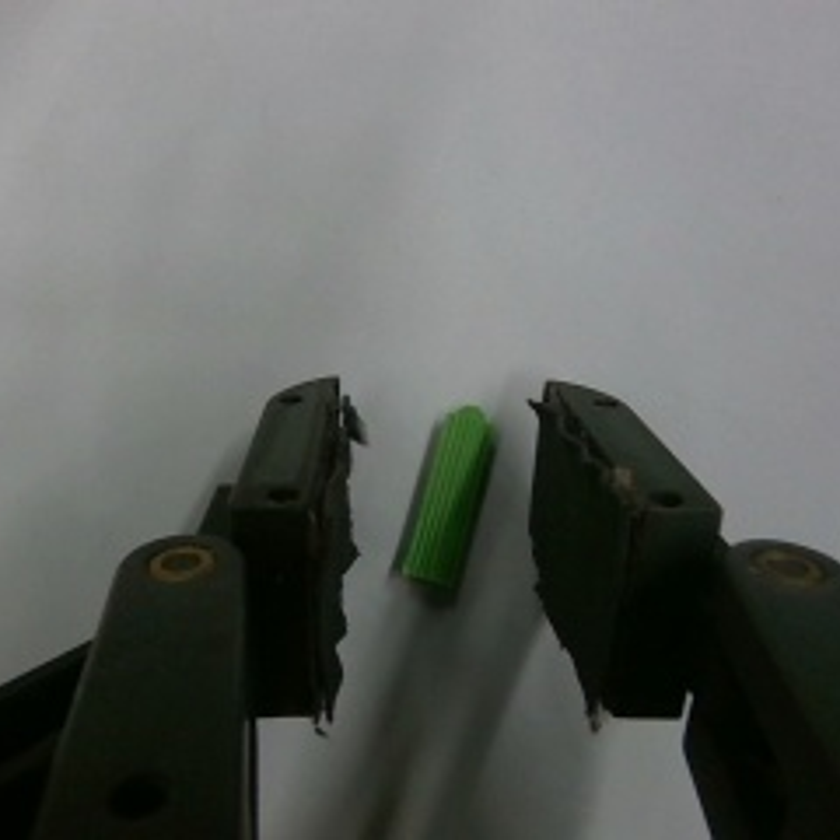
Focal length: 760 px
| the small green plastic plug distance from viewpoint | 10.6 cm |
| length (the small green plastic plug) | 2.6 cm |
